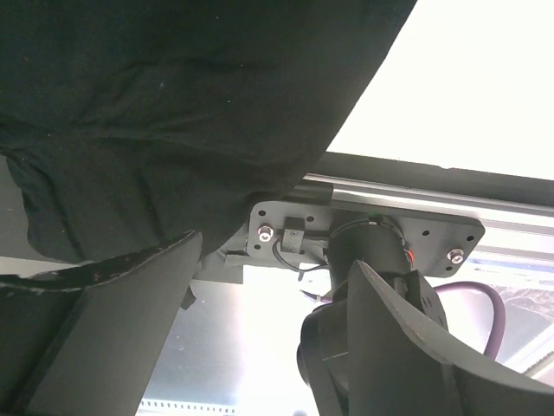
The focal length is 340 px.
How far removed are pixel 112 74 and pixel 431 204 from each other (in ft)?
0.815

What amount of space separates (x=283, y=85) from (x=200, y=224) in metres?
0.130

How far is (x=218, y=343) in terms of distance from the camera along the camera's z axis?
40.1 centimetres

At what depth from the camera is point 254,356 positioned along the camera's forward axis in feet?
1.409

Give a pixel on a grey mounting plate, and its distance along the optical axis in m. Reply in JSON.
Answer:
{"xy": [441, 236], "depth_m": 0.274}

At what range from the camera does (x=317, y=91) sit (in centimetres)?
21.3

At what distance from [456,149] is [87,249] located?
318 millimetres

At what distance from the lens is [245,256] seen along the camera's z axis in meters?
0.304

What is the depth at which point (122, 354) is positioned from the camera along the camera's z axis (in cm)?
8.5

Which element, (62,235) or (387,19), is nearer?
(387,19)

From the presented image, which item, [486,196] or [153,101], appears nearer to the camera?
[153,101]

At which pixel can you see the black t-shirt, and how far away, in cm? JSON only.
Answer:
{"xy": [174, 113], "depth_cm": 21.5}

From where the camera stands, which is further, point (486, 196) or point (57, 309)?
point (486, 196)

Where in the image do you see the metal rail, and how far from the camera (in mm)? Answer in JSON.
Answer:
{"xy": [434, 196], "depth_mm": 273}

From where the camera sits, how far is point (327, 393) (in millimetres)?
211

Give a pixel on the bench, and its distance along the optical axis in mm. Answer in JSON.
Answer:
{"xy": [485, 78], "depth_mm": 222}

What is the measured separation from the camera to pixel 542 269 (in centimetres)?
32.2

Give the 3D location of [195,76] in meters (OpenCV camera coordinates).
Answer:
(-0.049, -0.081, 0.201)

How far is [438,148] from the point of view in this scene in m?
0.252

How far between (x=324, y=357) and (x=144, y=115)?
19.2 centimetres

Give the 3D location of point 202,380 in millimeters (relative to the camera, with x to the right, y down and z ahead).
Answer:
(-103, 229, 458)
